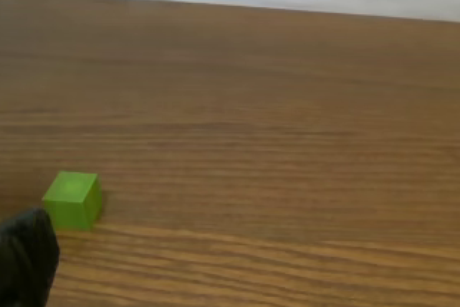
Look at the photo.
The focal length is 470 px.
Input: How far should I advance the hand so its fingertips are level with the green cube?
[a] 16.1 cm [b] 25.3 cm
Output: [a]
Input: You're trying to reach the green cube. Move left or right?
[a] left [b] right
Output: [a]
